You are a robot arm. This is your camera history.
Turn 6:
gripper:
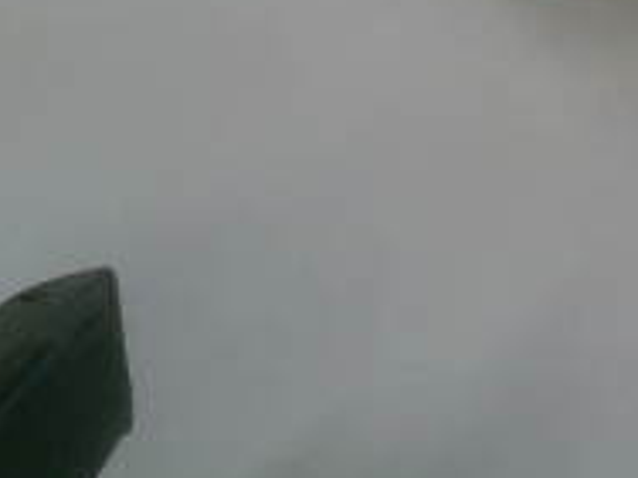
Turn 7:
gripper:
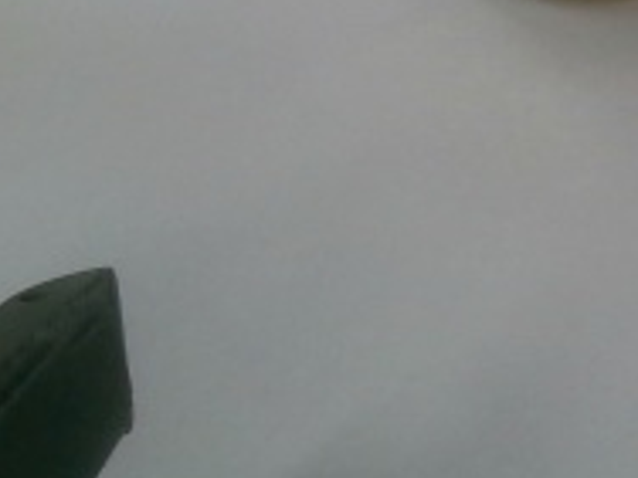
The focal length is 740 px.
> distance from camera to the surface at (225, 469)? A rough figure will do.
14 cm
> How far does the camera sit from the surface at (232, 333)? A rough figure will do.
16 cm
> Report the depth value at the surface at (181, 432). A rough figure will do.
15 cm
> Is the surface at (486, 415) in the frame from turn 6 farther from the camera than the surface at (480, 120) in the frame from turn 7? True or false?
false
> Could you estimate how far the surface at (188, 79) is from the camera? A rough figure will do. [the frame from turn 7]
22 cm
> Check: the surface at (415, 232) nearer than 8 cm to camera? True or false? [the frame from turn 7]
false
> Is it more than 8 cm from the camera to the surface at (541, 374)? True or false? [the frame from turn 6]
true
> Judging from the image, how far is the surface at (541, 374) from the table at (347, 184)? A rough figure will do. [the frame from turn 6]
7 cm
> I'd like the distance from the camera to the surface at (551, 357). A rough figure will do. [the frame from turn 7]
16 cm
